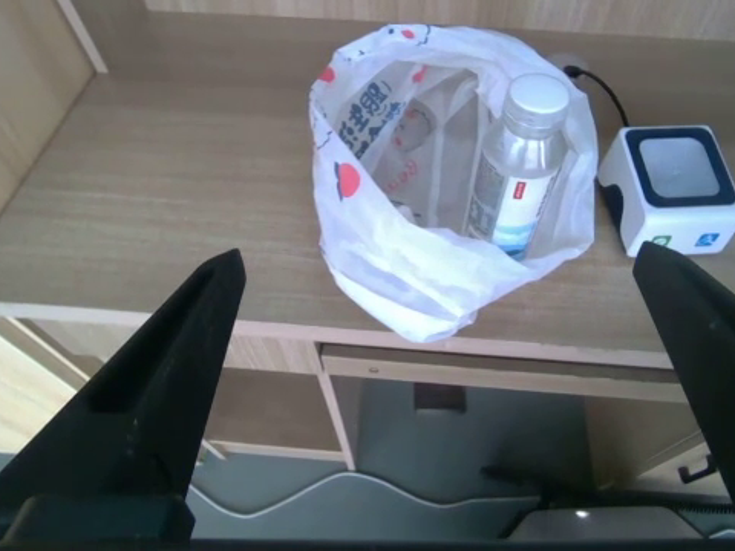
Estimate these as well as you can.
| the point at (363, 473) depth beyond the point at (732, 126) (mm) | 458 |
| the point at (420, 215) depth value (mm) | 495 |
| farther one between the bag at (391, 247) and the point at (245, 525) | point at (245, 525) |
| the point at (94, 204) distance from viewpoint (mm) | 522 |
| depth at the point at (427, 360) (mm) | 516 |
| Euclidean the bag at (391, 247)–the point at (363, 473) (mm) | 787 |
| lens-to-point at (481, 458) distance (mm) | 1044 |
